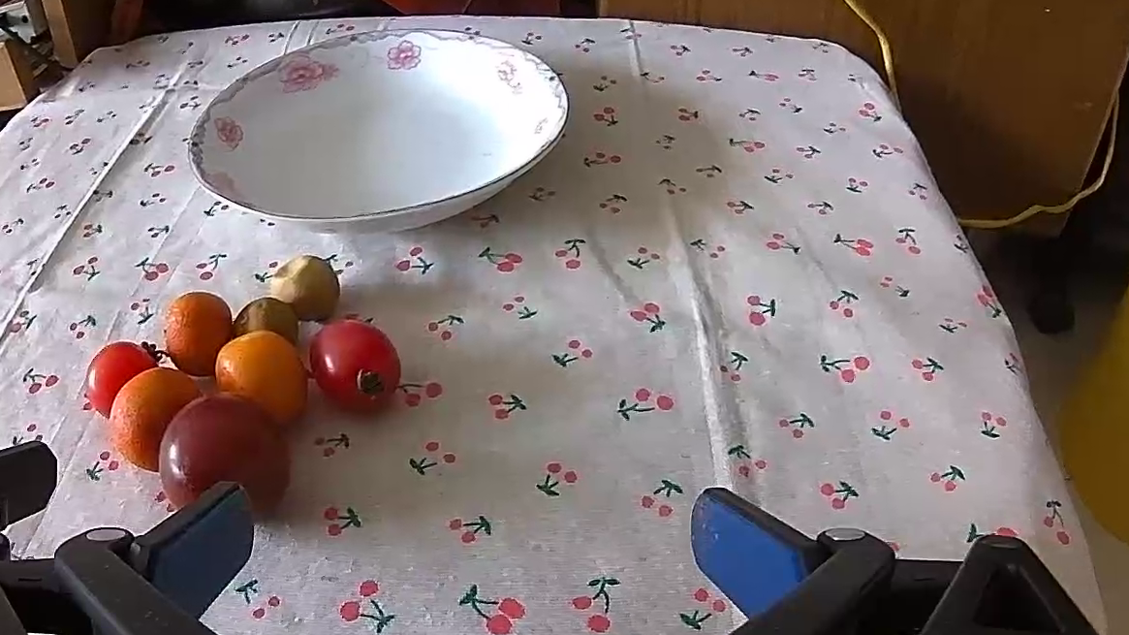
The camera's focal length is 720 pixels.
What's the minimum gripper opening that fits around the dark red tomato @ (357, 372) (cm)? That'd be about 3.0 cm.
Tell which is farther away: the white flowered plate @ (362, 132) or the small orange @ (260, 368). The more distant is the white flowered plate.
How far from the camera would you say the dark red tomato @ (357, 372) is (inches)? It's 9.1 in away.
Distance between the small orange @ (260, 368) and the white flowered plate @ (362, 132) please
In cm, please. That's roughly 17.7 cm.
